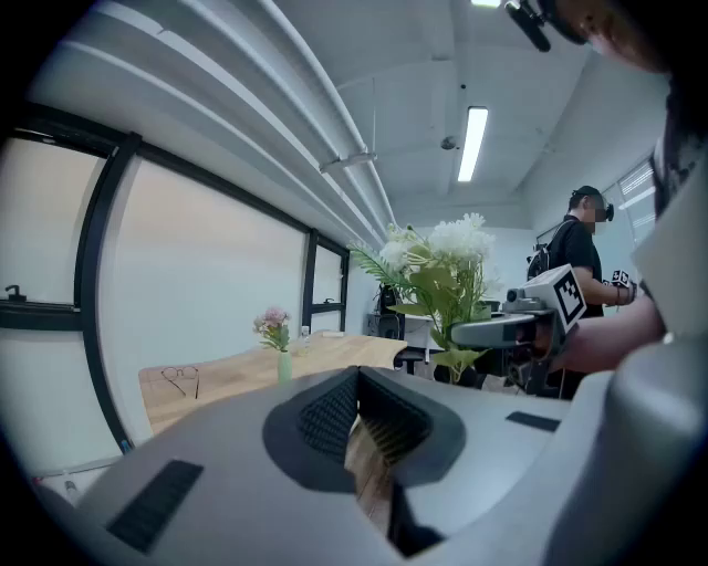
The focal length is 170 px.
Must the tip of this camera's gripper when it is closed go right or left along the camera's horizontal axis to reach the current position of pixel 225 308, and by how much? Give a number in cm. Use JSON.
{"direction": "left", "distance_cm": 90.2}

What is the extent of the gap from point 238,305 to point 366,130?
8.034 ft

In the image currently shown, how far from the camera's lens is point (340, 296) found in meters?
2.492

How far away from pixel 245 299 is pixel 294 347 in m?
0.561

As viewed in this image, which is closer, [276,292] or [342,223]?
[276,292]

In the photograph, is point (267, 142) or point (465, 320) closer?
point (465, 320)

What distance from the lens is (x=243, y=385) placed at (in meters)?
0.487

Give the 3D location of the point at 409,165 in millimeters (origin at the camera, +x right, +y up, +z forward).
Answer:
(945, 2022, 2400)

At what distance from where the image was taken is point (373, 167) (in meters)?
1.075

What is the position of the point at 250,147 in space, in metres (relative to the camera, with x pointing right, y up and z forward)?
(-0.601, 0.797, 0.714)

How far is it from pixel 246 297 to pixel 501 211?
4.243 m

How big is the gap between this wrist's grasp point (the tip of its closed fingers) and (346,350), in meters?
0.954

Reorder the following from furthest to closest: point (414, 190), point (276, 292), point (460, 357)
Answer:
point (414, 190) > point (276, 292) > point (460, 357)

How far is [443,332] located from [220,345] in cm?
133.0

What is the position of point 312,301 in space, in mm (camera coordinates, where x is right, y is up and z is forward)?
(-451, -186, 1775)

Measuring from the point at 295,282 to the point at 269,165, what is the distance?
108.6 cm

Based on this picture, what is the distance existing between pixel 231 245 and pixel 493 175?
4029 millimetres

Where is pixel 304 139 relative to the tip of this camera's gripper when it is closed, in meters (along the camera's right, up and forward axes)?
(-0.307, 0.933, 0.694)

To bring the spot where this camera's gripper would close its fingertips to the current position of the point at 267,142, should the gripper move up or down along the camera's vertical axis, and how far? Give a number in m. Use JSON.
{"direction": "up", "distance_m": 0.960}

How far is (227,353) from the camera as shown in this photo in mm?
980

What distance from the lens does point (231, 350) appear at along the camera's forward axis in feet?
3.329

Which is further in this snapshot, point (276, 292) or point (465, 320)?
point (276, 292)

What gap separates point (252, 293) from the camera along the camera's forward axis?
119.7 centimetres

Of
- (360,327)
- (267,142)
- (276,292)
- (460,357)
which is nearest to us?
(460,357)

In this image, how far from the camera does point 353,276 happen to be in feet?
8.338

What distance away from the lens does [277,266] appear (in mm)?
1418

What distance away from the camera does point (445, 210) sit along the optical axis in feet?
9.716
